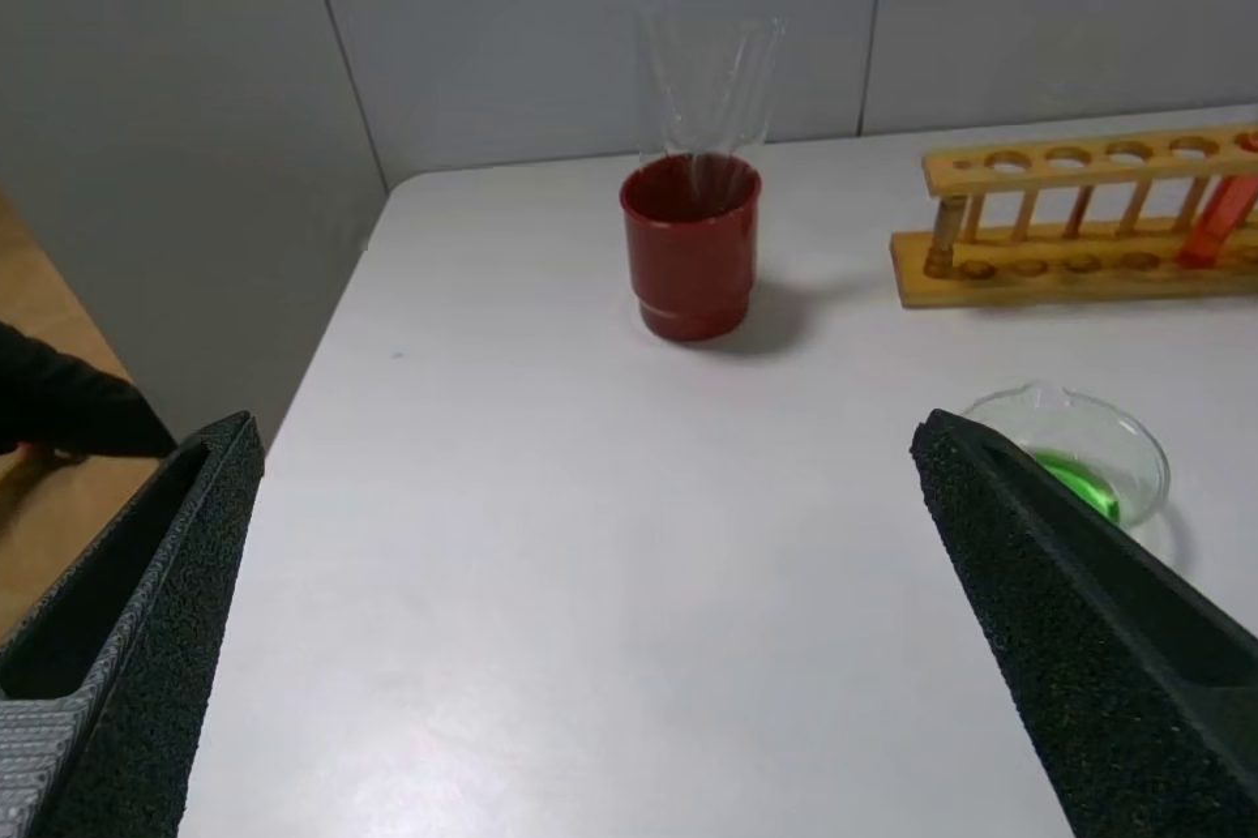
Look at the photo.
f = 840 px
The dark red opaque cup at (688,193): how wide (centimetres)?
7.3 centimetres

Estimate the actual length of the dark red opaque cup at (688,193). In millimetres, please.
112 millimetres

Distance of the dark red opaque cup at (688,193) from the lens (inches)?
20.6 inches

